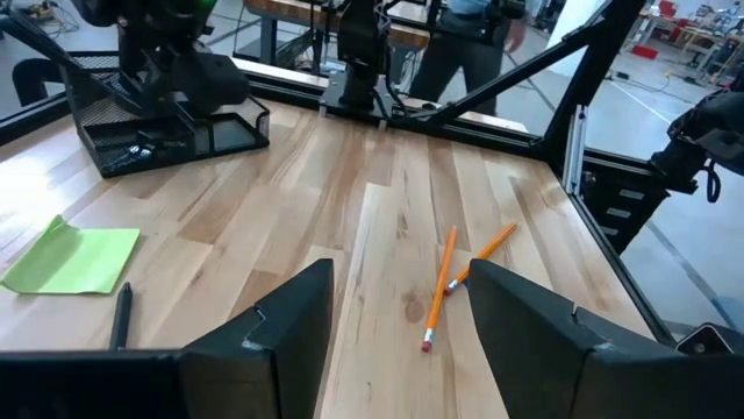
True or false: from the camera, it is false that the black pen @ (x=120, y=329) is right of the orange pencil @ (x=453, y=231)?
true
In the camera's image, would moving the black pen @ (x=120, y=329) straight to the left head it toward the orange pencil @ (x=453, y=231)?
no
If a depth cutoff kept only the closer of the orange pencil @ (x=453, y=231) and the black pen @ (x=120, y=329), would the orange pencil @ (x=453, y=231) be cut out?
yes
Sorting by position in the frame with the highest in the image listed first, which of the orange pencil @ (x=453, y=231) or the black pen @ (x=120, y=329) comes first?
the orange pencil
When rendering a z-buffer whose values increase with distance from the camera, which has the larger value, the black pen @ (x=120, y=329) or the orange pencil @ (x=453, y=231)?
the orange pencil
